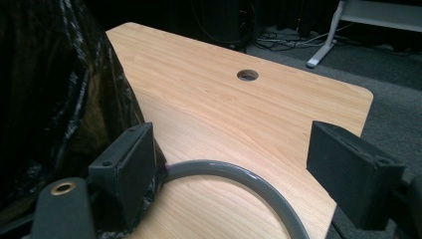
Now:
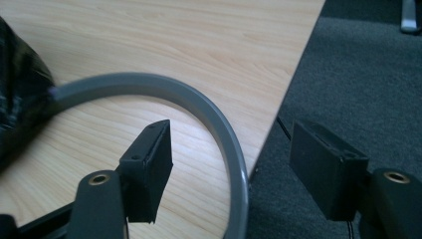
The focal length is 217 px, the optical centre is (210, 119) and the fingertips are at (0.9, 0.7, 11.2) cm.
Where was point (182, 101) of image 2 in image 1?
[260, 190]
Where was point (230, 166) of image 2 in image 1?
out of view
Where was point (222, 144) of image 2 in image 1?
[293, 235]
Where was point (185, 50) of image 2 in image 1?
[257, 140]
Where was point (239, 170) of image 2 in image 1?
out of view
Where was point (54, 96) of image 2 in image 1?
[168, 171]
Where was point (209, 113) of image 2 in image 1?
[281, 205]
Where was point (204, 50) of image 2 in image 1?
[272, 143]
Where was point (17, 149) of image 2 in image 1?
[145, 211]
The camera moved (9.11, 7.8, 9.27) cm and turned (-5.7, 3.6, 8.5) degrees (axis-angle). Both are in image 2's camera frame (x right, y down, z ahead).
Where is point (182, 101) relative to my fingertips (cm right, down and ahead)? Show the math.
In image 1: (260, 190)
Lens distortion: small
With the camera's turn undone = (260, 190) rotated by (5.7, -3.6, -8.5) degrees = (253, 159)
Disparity in x = 253 - 182 = 71 px
Pixels from centre = 253 - 210 = 43 px
Depth = (focal length * move right - pixels from centre * move ahead) / disparity = (217 * 9.11 - 43 * 9.27) / 71 = (1976.87 - 398.61) / 71 = 1578.26 / 71 = 22.2 cm
Right of the camera = (x - centre x) * depth / focal length = (182 - 210) * 22.2 / 217 = -2.9 cm
Down from the camera = (y - centre y) * depth / focal length = (101 - 119) * 22.2 / 217 = -1.8 cm
From the fingertips = (right, down, depth) - fingertips = (-2.9, -1.8, 22.2) - (0.9, 0.7, 11.2) = (-3.8, -2.5, 11.0) cm
If I closed now, would that point be between the fingertips? no
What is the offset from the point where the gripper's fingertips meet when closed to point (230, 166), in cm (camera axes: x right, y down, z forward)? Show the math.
In image 1: out of view, so can't triangulate
Depth by eye: about 16.3 cm
Right of the camera = (x - centre x) * depth / focal length = (230 - 210) * 16.3 / 217 = 1.5 cm
Down from the camera = (y - centre y) * depth / focal length = (166 - 119) * 16.3 / 217 = 3.5 cm
From the fingertips = (right, down, depth) - fingertips = (1.5, 3.5, 16.3) - (0.9, 0.7, 11.2) = (0.6, 2.8, 5.1) cm
If I closed now, would that point be between the fingertips? no
